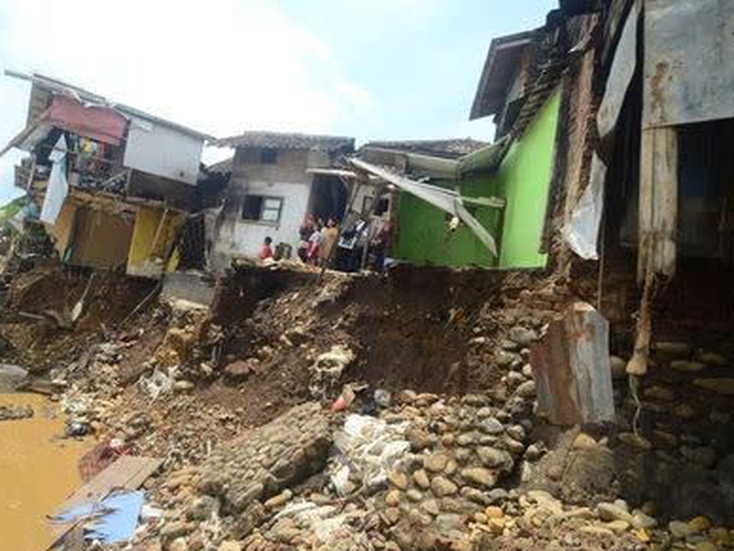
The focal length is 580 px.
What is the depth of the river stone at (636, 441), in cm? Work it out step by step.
Edges: (618, 434), (651, 447)
True size ≈ 30.3 cm
Size in the image = √((651 - 618)² + (447 - 434)²) = 35 px
Depth = focal length · true size / size in the image = 580 · 30.3 / 35 = 502.1 cm
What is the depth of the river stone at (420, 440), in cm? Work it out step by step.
Edges: (405, 434), (434, 445)
True size ≈ 33.1 cm
Size in the image = √((434 - 405)² + (445 - 434)²) = 31 px
Depth = focal length · true size / size in the image = 580 · 33.1 / 31 = 619.3 cm
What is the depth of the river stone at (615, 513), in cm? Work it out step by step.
Edges: (596, 508), (630, 513)
True size ≈ 27.2 cm
Size in the image = √((630 - 596)² + (513 - 508)²) = 34 px
Depth = focal length · true size / size in the image = 580 · 27.2 / 34 = 464.0 cm
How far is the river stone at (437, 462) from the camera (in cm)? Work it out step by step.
Edges: (422, 461), (449, 461)
True size ≈ 26.5 cm
Size in the image = 449 - 422 = 27 px
Depth = focal length · true size / size in the image = 580 · 26.5 / 27 = 569.3 cm
